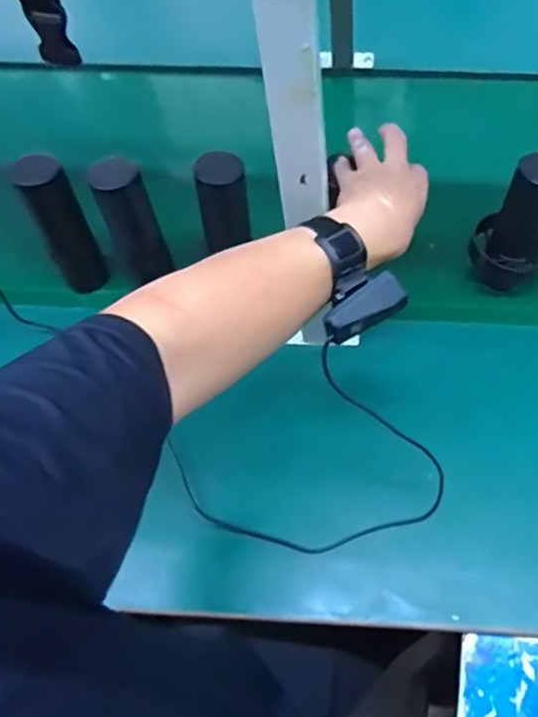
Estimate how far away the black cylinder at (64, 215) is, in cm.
67.8
